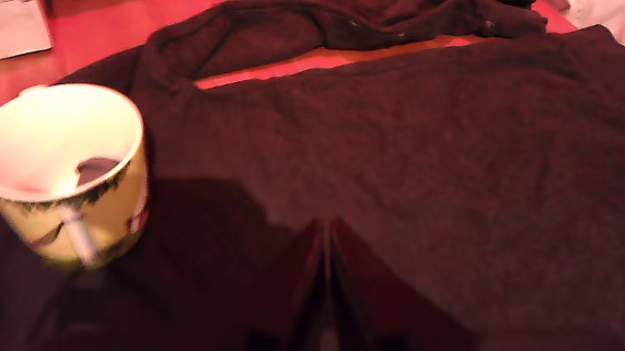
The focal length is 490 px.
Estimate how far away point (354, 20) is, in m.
0.45
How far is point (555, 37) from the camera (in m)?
0.48
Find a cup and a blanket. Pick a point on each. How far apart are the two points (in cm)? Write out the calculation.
Cup: pixel (57, 171), depth ≈ 29.8 cm
Blanket: pixel (444, 164), depth ≈ 37.3 cm
Gap across the image ≈ 25.4 cm
Depth gap = 37.3 - 29.8 = 7.5 cm
Straight-line distance = sqrt(gap across the image^2 + depth gap^2) = sqrt(25.4^2 + 7.5^2) = 26.5 cm
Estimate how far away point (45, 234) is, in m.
0.26
